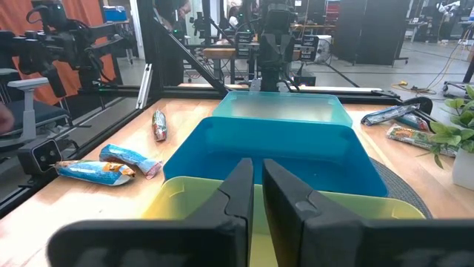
**Question:** Would you agree or disagree with calling it a mistake to say the potted plant is right of the gripper from the camera's view?
**Answer:** disagree

**Question:** Suppose the robot wants the potted plant dead centre in its view. Should it rotate the camera right or left?
**Answer:** right

